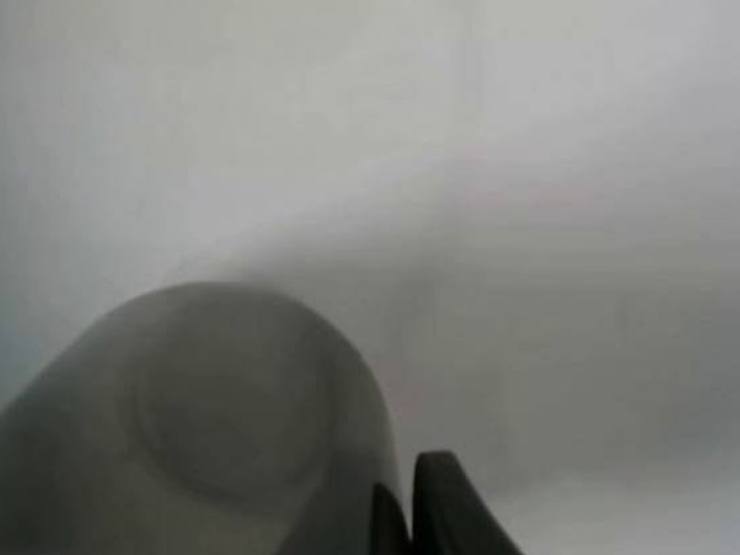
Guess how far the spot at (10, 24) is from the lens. Around 0.172 m.
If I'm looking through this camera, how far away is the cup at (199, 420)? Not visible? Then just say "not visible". Around 0.188 m.
